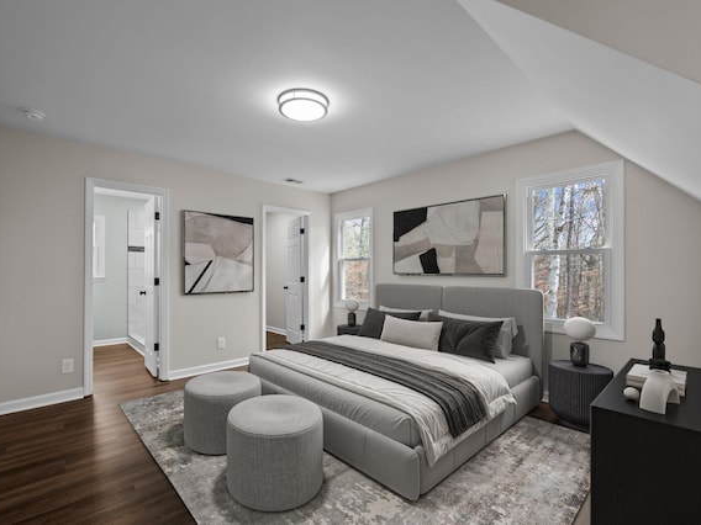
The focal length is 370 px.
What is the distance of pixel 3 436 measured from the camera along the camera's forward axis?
272 centimetres

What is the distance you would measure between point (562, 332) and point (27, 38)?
14.5ft

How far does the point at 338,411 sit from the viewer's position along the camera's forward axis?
2.40 metres

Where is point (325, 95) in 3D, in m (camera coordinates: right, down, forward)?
(-0.19, -1.22, 2.67)

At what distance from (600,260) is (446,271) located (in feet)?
4.85

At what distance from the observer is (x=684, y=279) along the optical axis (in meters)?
2.83

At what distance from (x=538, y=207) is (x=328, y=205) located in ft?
10.6

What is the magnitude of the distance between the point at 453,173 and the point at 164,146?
3147 millimetres

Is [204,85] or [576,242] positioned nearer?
[204,85]

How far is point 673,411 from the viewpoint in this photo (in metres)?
1.69

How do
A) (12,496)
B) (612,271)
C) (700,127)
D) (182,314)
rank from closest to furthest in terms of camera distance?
(700,127) → (12,496) → (612,271) → (182,314)

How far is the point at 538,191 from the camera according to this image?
144 inches

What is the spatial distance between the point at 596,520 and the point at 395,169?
12.4 ft

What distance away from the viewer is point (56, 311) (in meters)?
3.47

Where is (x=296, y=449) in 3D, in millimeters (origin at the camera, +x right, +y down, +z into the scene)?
(-283, 983, 1928)

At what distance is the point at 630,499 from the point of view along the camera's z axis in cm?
161

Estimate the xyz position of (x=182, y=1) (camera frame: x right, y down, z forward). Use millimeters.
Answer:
(-798, -1236, 1723)

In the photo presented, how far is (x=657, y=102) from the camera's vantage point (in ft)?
4.32

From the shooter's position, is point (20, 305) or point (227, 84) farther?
point (20, 305)

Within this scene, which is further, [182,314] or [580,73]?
[182,314]

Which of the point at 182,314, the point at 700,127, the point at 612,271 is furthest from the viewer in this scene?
the point at 182,314

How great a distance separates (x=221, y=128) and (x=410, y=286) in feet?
8.83

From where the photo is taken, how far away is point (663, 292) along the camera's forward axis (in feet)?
9.57
